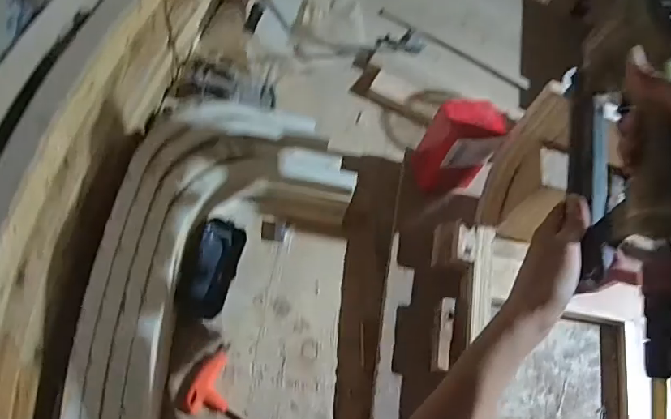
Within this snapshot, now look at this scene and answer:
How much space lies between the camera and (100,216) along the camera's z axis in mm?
538

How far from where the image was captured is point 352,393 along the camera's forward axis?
0.50m

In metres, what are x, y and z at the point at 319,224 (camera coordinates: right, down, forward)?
(-0.018, 0.017, 0.591)

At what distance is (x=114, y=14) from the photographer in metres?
0.44

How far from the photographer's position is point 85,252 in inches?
19.86

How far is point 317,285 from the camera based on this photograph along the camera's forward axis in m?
0.56

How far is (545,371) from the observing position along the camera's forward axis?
1.599ft

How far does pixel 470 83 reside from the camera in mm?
749

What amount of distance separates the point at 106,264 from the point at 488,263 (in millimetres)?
396

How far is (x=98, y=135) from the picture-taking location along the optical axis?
0.48 m

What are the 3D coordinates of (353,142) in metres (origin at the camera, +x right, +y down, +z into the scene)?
(0.022, -0.088, 0.660)

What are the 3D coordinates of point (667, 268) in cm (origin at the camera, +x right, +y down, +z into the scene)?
(19.0, 3.2, 24.1)

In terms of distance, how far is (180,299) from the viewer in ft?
1.67

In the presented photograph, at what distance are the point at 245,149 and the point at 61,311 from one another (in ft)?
0.86
